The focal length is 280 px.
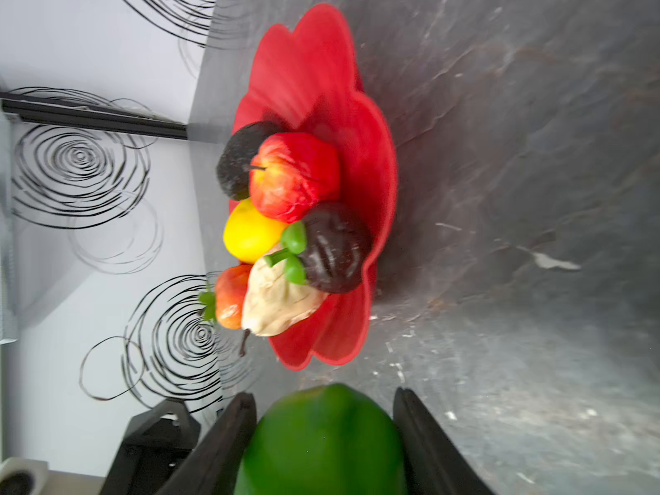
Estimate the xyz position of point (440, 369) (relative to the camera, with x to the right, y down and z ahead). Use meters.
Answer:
(0.068, 0.071, 0.175)

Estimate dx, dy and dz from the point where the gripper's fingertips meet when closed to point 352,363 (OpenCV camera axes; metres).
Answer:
(0.023, 0.045, 0.150)

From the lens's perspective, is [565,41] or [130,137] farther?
[130,137]

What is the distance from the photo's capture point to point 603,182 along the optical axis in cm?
11.1

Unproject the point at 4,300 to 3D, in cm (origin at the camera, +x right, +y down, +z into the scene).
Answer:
(-58.8, 9.0, 48.2)

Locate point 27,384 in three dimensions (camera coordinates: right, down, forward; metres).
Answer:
(-0.600, 0.254, 0.531)

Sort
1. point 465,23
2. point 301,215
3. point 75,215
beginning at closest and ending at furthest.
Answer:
point 465,23 < point 301,215 < point 75,215

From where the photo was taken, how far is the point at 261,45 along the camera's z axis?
230 millimetres

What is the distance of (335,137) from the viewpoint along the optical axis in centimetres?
23.5

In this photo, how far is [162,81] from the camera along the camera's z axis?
668mm

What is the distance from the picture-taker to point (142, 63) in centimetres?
61.4

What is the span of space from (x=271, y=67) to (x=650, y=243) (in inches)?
10.06

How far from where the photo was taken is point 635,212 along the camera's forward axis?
10.5 cm

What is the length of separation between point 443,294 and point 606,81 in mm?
111

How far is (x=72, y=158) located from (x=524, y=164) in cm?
91.1

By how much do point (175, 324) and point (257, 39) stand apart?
629 millimetres

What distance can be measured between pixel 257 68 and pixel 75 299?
0.670 meters

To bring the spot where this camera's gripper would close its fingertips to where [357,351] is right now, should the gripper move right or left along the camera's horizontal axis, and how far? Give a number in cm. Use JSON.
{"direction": "right", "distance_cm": 1.9}

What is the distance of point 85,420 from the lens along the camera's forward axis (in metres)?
0.563

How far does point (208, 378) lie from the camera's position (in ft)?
2.315

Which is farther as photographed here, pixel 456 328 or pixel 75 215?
pixel 75 215

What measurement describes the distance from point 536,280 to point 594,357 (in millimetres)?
34

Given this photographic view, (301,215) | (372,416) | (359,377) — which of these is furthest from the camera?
(359,377)

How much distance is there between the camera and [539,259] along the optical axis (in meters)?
0.129

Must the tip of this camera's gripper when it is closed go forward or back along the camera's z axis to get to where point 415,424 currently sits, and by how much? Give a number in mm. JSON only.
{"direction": "back", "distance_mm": 19}

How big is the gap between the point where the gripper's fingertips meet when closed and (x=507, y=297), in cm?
10.7
